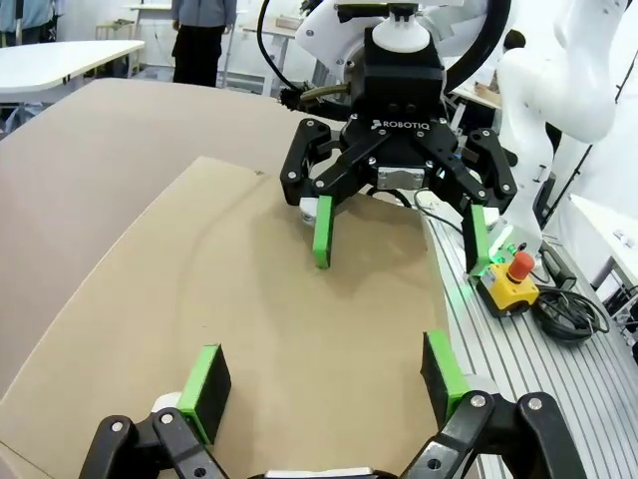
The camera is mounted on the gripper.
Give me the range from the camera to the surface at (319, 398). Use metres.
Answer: 0.141 m
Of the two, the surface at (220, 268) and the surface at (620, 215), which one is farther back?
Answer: the surface at (620, 215)
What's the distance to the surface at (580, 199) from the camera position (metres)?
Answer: 0.873 m
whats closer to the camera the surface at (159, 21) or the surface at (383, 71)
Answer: the surface at (383, 71)
